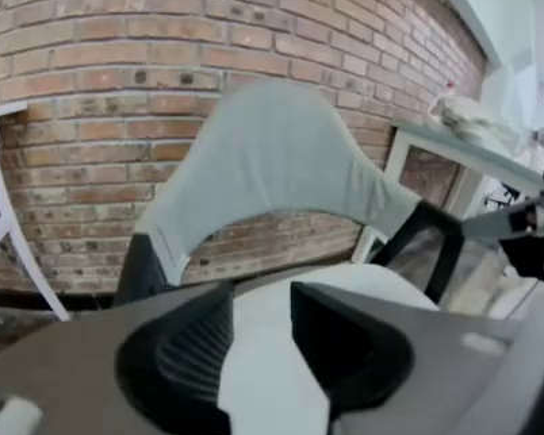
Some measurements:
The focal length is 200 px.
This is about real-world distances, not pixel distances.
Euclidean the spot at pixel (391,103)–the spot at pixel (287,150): 63 centimeters.
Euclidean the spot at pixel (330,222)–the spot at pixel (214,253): 51 centimeters.
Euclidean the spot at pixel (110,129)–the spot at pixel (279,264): 80 centimeters.
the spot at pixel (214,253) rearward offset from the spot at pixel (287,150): 32 centimeters.
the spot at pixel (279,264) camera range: 91 centimeters.
